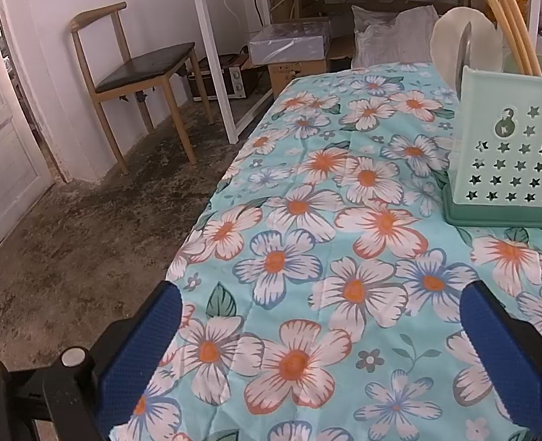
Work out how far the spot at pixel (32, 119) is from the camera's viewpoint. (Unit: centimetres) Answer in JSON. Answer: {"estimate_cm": 128.6}
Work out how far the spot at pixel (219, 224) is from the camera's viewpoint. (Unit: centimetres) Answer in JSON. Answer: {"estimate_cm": 31.5}
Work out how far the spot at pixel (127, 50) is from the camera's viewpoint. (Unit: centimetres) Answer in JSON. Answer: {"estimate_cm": 137.3}
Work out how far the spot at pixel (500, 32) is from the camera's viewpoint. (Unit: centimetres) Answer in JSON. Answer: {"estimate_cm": 19.7}
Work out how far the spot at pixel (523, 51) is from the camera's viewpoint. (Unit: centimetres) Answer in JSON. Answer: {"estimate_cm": 18.6}
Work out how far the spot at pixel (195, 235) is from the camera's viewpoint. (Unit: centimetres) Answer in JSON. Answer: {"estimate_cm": 33.2}
